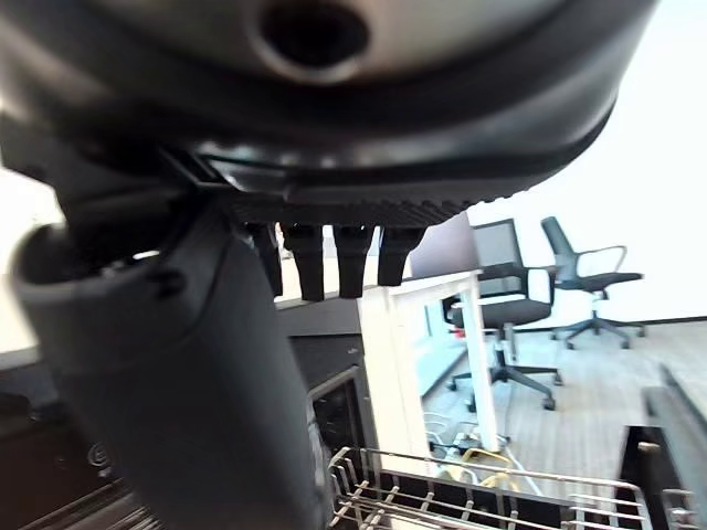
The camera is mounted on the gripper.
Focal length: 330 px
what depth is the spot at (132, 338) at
5 cm
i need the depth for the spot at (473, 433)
152 cm
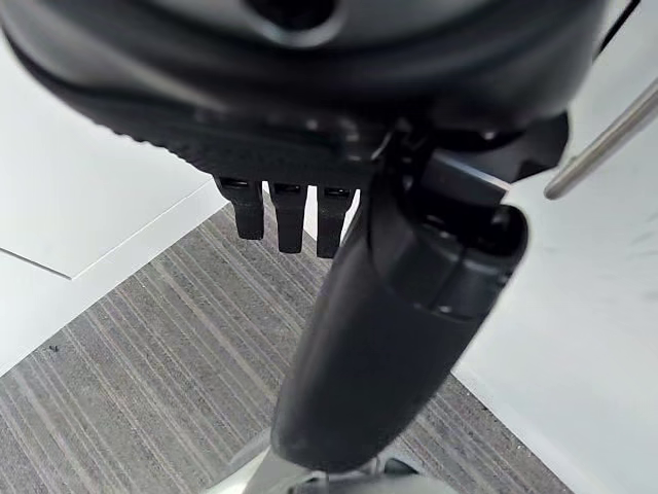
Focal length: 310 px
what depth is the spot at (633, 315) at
19 cm
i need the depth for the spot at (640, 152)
12 cm
